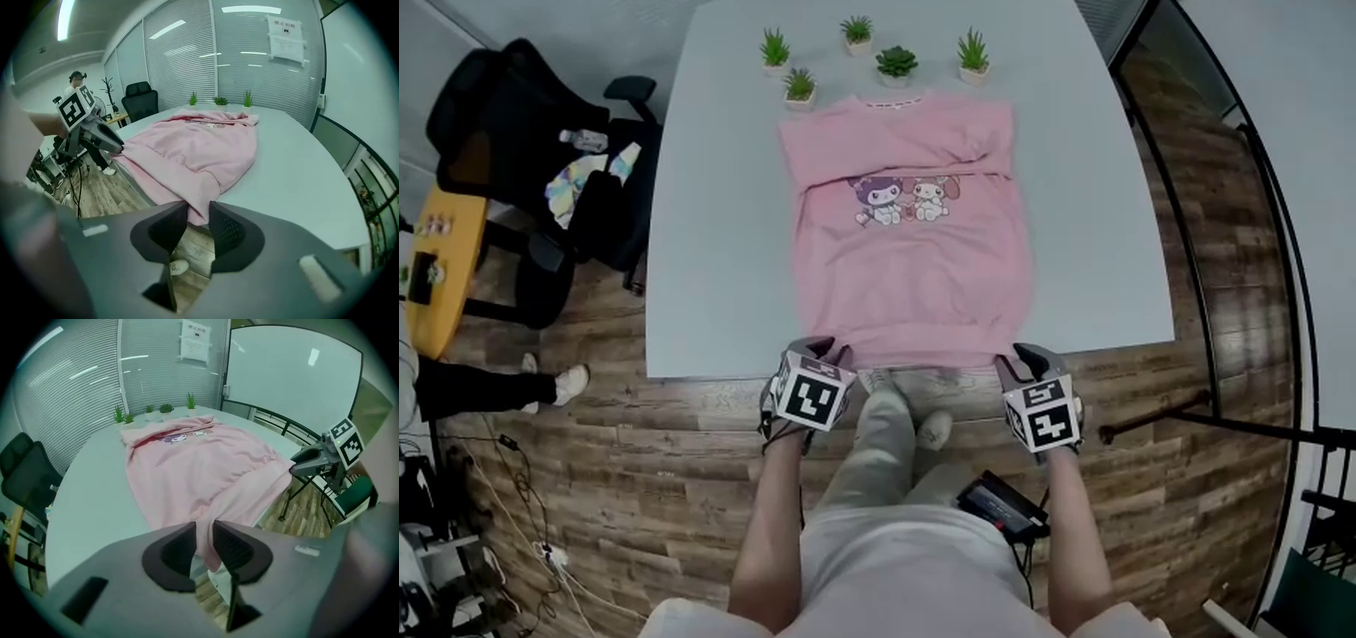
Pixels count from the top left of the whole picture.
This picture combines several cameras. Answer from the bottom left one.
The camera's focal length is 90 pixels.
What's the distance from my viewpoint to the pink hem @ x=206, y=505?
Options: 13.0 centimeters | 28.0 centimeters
13.0 centimeters
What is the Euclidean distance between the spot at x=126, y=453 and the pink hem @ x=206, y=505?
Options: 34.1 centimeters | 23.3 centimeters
23.3 centimeters
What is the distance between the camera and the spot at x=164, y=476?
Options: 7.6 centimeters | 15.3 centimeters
15.3 centimeters
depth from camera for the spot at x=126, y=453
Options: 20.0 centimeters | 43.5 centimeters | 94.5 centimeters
20.0 centimeters
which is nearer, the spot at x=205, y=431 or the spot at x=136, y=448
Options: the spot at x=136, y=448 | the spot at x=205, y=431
the spot at x=136, y=448
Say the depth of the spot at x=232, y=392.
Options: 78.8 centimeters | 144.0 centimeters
78.8 centimeters
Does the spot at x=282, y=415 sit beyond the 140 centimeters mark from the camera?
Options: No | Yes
No
